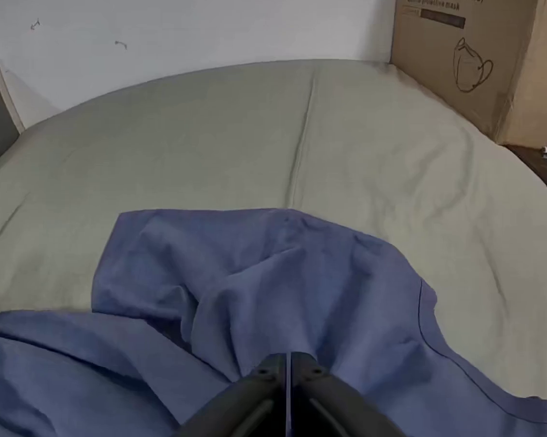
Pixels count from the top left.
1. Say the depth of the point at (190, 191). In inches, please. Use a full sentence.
The distance between the camera and the point at (190, 191) comes out to 12.8 inches.
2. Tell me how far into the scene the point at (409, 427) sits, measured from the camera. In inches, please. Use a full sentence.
The distance from the camera to the point at (409, 427) is 4.9 inches.
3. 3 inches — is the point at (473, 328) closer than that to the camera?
no
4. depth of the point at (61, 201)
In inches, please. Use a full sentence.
The range from the camera to the point at (61, 201) is 13.8 inches.
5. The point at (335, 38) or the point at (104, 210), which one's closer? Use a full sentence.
Comparing how far the point at (104, 210) and the point at (335, 38) are from the camera, the nearer is the point at (104, 210).
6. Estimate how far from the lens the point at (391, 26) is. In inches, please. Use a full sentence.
The depth of the point at (391, 26) is 29.3 inches.
